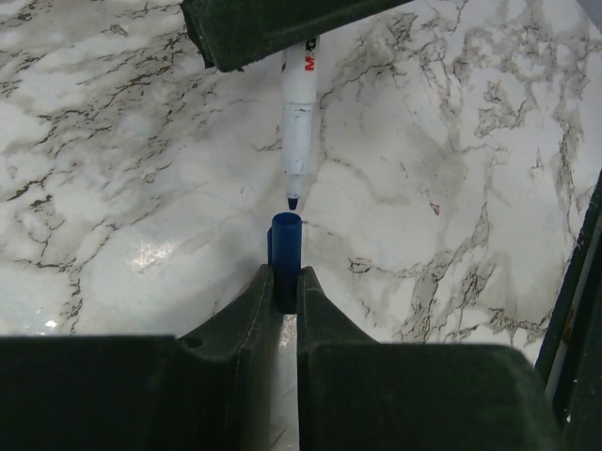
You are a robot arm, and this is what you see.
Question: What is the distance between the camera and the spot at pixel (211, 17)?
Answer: roughly 3.1 inches

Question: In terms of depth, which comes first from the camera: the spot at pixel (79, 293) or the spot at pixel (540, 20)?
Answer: the spot at pixel (79, 293)

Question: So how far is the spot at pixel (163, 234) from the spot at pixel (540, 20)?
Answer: roughly 16.8 inches

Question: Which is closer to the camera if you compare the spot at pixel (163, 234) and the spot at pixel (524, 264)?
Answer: the spot at pixel (163, 234)

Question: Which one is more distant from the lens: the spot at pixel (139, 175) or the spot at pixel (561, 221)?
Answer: the spot at pixel (561, 221)

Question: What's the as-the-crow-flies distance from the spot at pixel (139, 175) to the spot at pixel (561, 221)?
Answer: roughly 11.4 inches

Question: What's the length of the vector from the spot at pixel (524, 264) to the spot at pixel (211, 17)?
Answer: roughly 9.5 inches

